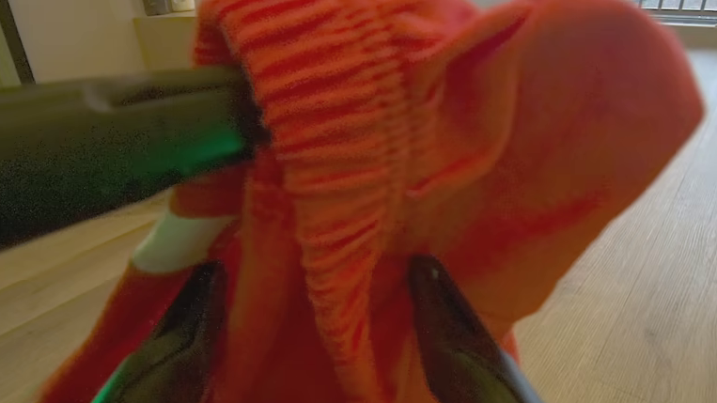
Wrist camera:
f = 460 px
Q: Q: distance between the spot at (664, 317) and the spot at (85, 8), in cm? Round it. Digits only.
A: 156
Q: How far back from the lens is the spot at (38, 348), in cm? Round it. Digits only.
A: 85
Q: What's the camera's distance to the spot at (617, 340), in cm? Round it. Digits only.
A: 84
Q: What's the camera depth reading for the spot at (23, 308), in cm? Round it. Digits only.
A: 95
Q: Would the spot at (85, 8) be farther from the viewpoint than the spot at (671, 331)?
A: Yes
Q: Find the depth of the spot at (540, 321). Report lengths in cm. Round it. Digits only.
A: 88
